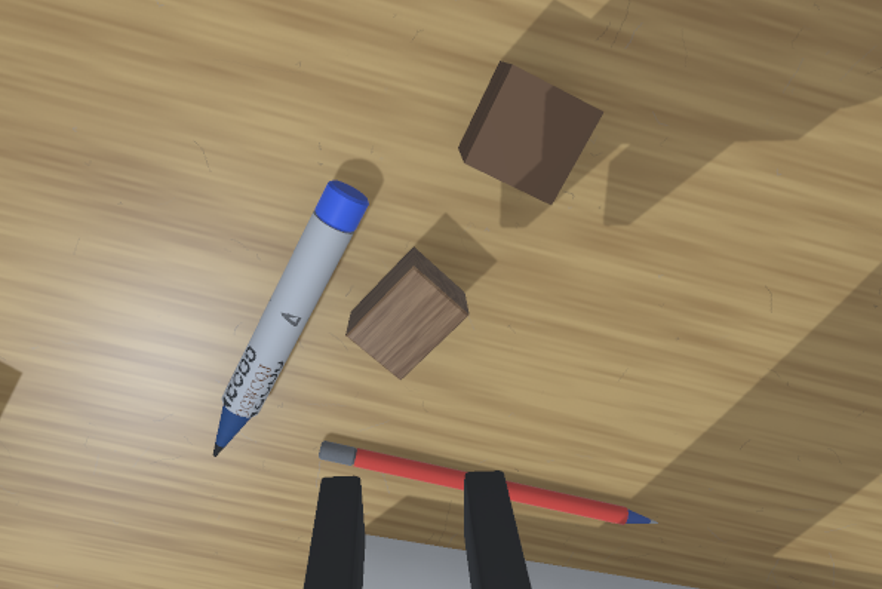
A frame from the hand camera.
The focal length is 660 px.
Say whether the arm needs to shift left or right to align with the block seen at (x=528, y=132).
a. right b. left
a
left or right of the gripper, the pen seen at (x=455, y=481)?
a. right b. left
a
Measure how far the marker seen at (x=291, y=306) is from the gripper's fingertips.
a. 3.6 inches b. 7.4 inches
a
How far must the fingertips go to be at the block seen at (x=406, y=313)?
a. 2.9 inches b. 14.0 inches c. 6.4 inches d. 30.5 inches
a
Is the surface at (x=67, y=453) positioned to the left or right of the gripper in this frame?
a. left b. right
a
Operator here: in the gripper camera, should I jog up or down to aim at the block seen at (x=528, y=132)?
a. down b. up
b
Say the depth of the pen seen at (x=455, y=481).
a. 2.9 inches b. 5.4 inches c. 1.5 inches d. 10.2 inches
d
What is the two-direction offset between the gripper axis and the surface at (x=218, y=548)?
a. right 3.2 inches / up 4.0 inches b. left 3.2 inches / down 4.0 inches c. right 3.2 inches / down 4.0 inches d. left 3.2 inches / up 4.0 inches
b
